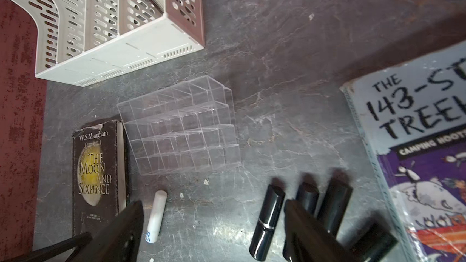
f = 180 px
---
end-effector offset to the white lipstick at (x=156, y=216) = 0.084 meters left / 0.178 meters down / 0.120 meters forward
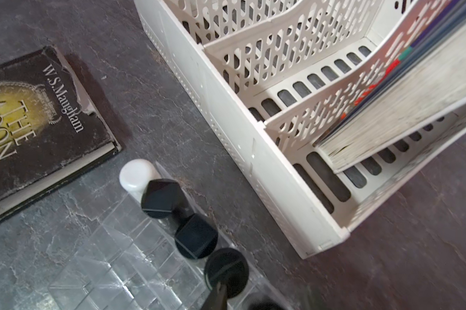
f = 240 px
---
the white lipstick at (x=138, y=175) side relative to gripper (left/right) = left
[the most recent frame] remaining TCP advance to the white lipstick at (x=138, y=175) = 0.048 meters
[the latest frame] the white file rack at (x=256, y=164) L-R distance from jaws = 0.005 meters left
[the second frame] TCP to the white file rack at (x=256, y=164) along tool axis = 0.104 meters
